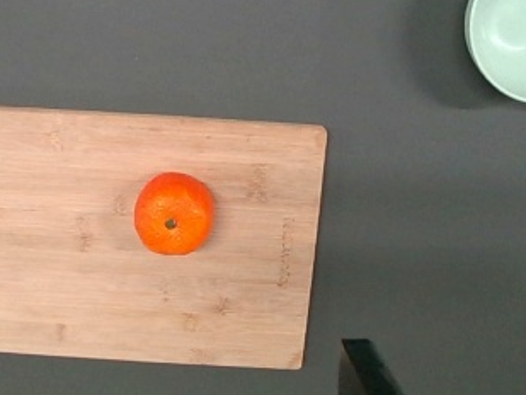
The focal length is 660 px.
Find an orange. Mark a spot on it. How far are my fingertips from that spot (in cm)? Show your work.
Where the fingertips would meet: at (149, 384), depth: about 16.4 cm
Orange: at (176, 205), depth: about 54.6 cm
Ahead = object depth - fingertip depth = 54.6 - 16.4 = 38.2 cm
Right of the fingertips: about -0.2 cm
Down from the fingertips: about -0.4 cm
Distance = sqrt(ahead^2 + right^2 + down^2) = sqrt(38.2^2 + (-0.2)^2 + (-0.4)^2) = 38.2 cm
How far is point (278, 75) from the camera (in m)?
0.589
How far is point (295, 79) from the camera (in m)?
0.590
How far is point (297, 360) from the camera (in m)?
0.639
